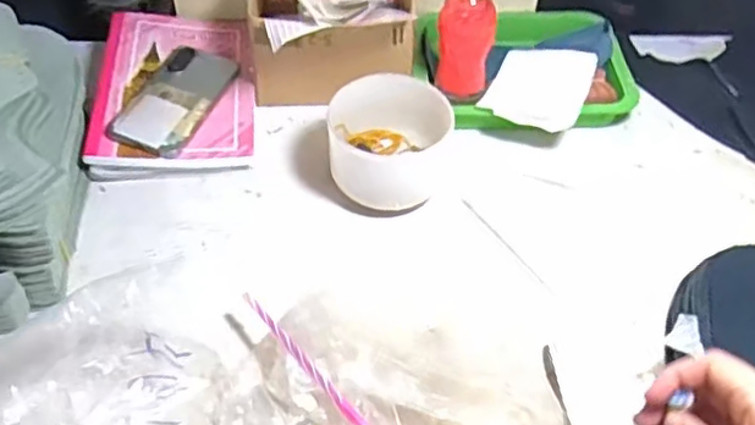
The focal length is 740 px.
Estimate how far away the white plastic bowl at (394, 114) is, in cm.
77.5
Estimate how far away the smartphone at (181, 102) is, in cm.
82.6
